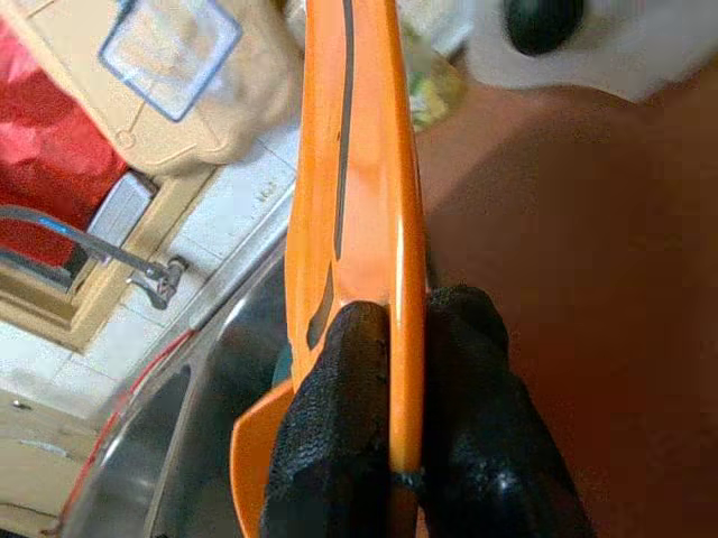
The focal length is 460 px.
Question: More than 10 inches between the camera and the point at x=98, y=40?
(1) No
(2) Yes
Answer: (2) Yes

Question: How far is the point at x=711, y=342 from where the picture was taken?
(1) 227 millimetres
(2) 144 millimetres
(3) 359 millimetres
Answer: (2) 144 millimetres

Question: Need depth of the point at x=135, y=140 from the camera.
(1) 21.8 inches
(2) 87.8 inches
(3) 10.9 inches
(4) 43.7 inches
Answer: (1) 21.8 inches

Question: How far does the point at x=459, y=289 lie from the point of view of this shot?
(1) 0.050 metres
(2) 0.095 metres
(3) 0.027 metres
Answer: (2) 0.095 metres

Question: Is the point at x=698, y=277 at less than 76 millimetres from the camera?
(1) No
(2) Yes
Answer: (1) No

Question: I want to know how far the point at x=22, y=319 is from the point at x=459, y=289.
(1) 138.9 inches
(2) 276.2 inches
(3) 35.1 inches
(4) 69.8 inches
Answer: (3) 35.1 inches

